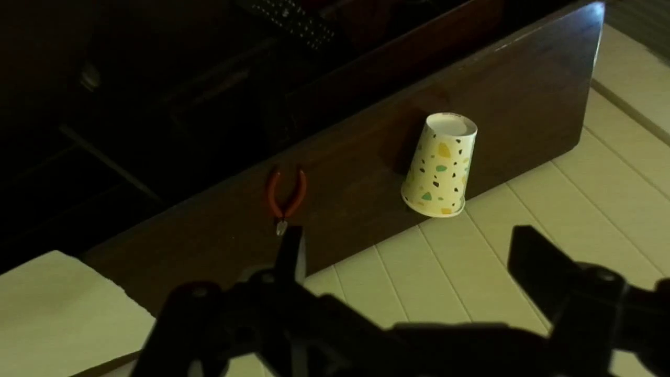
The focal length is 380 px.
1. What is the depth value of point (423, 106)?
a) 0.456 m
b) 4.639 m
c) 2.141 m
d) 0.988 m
a
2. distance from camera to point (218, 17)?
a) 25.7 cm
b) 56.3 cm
b
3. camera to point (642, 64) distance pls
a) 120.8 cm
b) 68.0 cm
b
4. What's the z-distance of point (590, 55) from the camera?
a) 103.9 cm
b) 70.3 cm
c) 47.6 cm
c
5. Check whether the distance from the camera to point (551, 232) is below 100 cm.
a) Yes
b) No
a
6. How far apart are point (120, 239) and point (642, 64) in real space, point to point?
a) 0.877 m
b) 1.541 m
a
